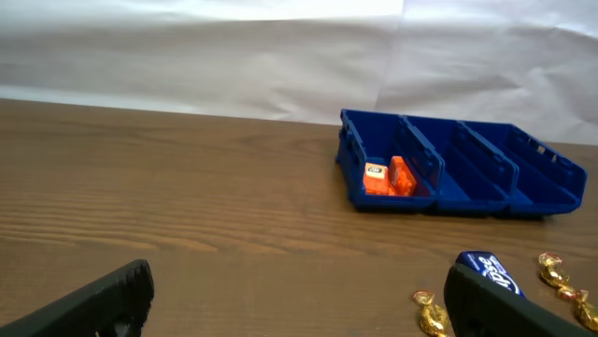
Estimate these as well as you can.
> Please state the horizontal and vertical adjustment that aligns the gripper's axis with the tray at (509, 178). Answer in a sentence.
The alignment correction needed for the tray at (509, 178) in the tool frame is 257 mm right and 106 mm down.
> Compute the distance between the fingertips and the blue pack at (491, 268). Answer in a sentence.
The fingertips are 291 mm from the blue pack at (491, 268).
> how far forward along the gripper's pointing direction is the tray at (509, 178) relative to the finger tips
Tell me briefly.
Estimated 281 mm.
